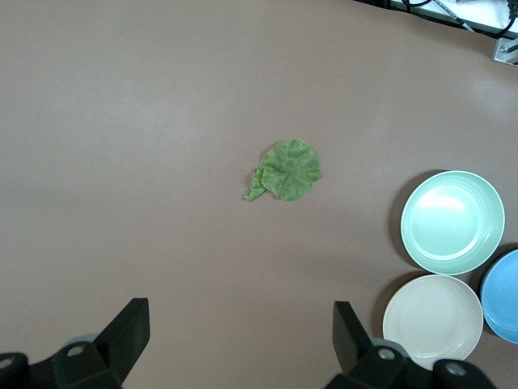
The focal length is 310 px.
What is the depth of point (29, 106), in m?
0.563
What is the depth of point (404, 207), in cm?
60.0
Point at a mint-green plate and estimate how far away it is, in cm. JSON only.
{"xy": [452, 221], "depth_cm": 59.9}
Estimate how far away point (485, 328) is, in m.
0.630
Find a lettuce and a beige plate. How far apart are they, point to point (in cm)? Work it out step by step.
Lettuce: pixel (290, 169), depth ≈ 58.1 cm
Beige plate: pixel (433, 320), depth ≈ 61.7 cm
Difference across the image ≈ 41.1 cm
Depth difference = 61.7 - 58.1 = 3.6 cm
Distance = √(difference across the image² + depth difference²) = √(41.1² + 3.6²) = 41.3 cm
